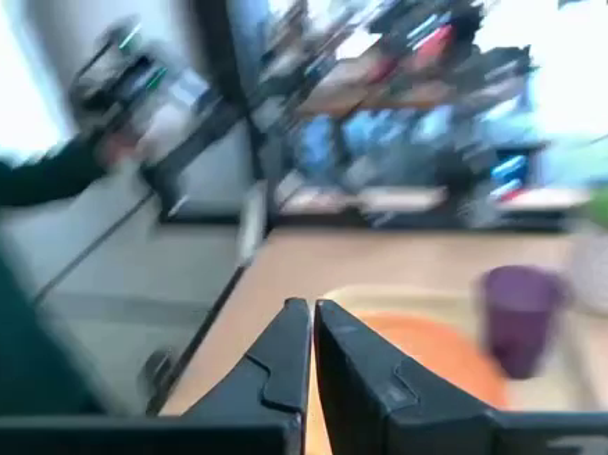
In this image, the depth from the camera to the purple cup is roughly 54.1cm.
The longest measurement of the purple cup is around 13.5cm.
